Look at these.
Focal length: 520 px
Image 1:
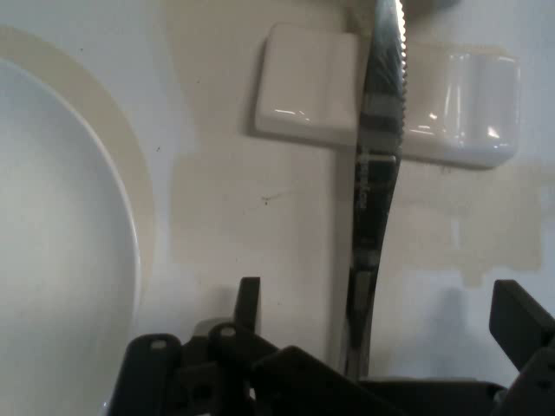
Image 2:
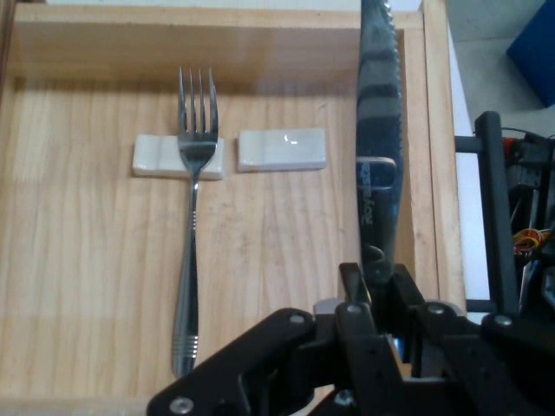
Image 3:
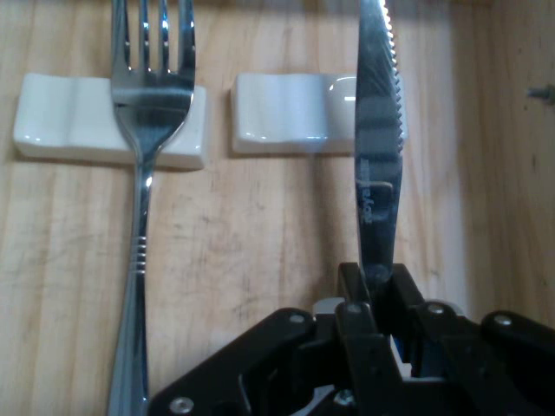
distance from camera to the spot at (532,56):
8.9 in.
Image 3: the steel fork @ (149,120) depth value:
8.4 in.
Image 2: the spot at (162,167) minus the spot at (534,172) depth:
-13.3 in.
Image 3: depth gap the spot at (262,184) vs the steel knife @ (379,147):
2.4 in.
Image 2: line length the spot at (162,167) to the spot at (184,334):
5.5 in.
